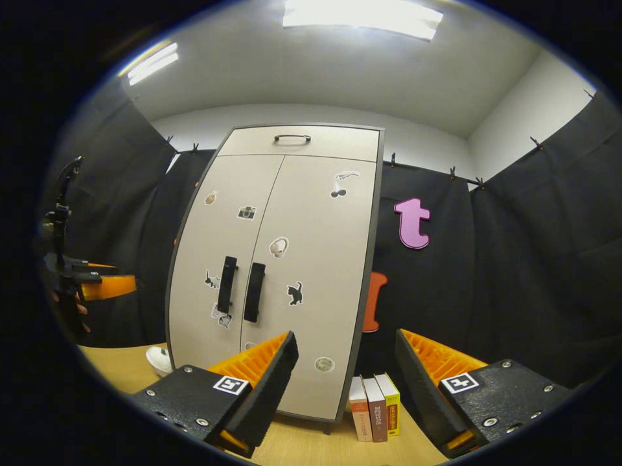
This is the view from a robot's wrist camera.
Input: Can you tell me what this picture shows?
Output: A wide-angle view from a gripper with black and orange fingers faces a pale, sticker-covered cabinet, with books beside it and dark curtains hung around the walls.
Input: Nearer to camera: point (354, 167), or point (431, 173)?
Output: Point (354, 167).
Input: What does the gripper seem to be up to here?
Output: It seems to be approaching the cabinet, perhaps to open it, though nothing is being held yet.
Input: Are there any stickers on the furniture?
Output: Yes, several of them.
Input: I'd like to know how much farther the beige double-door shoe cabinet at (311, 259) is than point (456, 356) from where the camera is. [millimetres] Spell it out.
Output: Three hundred eighty-eight millimetres.
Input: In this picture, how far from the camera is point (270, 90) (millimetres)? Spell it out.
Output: One thousand eight hundred ninety-one millimetres.
